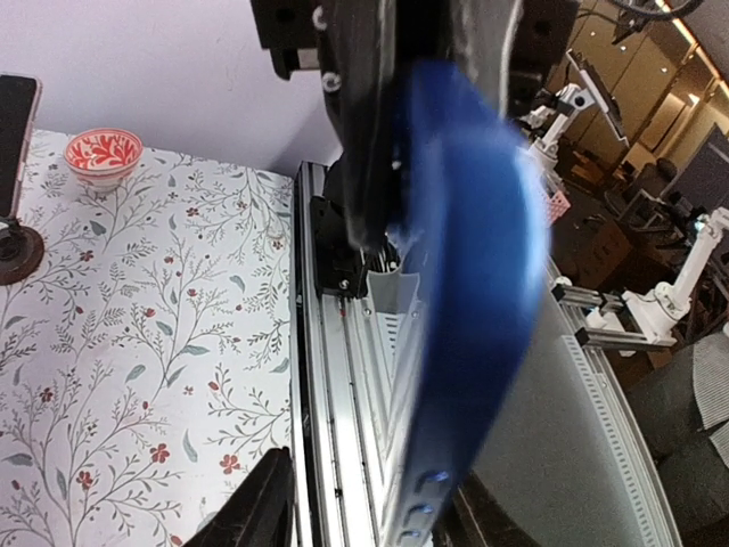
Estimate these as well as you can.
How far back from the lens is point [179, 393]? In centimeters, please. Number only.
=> 32.6
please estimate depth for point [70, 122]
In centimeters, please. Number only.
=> 52.5
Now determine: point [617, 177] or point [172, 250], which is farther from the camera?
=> point [617, 177]
